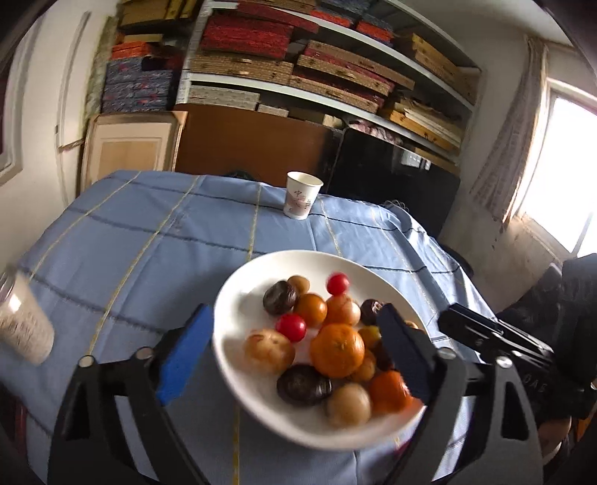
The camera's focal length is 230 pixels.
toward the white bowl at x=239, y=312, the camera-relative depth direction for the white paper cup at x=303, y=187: closer
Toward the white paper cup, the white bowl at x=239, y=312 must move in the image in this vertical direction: up.
